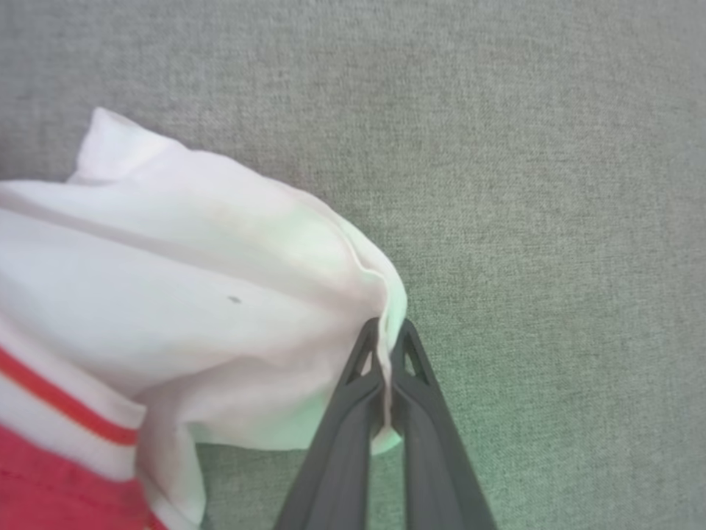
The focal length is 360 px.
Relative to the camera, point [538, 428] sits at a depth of 0.133 metres.
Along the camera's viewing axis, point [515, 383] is 0.132 metres out.
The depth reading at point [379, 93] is 0.134 metres.
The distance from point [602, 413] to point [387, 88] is 0.154 metres.
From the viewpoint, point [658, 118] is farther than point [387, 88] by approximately 0.021 metres.
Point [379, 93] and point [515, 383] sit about 0.119 metres from each other.
